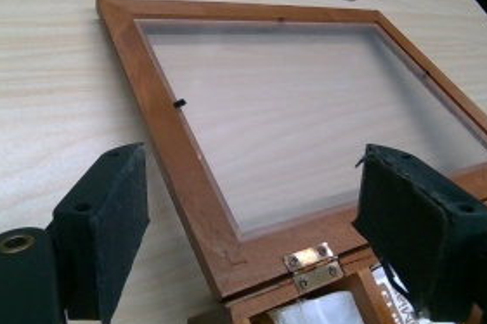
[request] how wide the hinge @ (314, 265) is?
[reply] Close to 0.6 inches.
